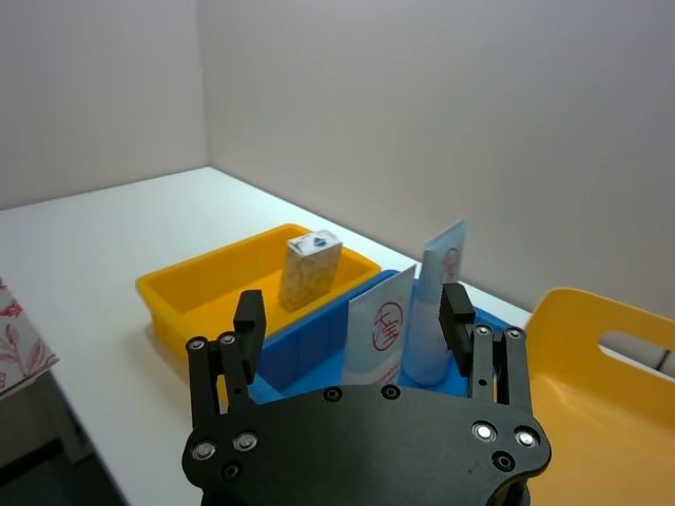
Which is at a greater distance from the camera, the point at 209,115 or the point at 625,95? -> the point at 209,115
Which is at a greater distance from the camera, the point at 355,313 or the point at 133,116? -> the point at 133,116
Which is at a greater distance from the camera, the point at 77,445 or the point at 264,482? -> the point at 77,445
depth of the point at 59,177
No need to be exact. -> 32 inches
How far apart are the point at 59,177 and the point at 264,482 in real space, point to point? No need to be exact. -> 36 inches
